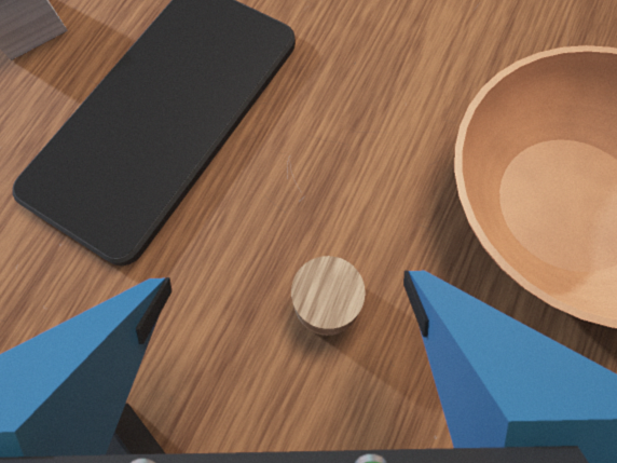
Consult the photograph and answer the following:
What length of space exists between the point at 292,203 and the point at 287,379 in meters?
0.080

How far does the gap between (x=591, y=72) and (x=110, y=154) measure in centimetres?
22.6

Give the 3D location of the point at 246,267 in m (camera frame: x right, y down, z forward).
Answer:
(-0.028, 0.016, 0.210)

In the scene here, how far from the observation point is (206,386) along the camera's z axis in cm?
19.4

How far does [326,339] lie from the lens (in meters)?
0.199

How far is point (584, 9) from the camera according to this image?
25.3 cm

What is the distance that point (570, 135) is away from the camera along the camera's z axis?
0.730ft

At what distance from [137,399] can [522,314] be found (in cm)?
16.9

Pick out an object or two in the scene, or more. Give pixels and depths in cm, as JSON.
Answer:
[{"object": "cylinder", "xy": [327, 295], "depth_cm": 18.2}, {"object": "block", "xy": [11, 13], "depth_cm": 23.1}, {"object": "phone", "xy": [154, 123], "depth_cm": 22.7}, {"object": "bowl", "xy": [565, 179], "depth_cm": 21.7}]

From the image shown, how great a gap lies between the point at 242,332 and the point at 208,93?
0.119 m

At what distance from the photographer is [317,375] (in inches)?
7.65

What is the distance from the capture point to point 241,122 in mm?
235

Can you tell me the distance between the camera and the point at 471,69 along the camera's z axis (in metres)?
0.242

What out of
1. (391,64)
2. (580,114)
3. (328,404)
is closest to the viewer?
(328,404)

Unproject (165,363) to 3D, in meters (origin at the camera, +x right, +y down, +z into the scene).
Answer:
(-0.062, 0.057, 0.197)

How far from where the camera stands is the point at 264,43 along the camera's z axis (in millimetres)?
241

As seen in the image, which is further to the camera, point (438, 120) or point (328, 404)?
point (438, 120)

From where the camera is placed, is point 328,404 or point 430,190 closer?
point 328,404
